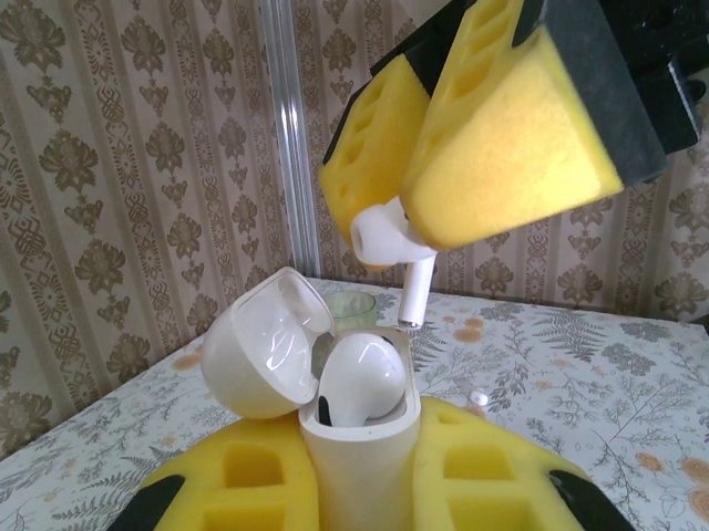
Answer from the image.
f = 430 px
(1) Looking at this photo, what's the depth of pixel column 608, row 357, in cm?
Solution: 55.3cm.
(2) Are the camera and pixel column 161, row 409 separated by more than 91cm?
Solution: no
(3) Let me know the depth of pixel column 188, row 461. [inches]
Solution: Looks like 2.8in.
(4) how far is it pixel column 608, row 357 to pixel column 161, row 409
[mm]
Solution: Close to 567mm.
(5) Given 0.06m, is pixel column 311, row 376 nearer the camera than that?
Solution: no
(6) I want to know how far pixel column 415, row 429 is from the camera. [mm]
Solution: Looks like 76mm.
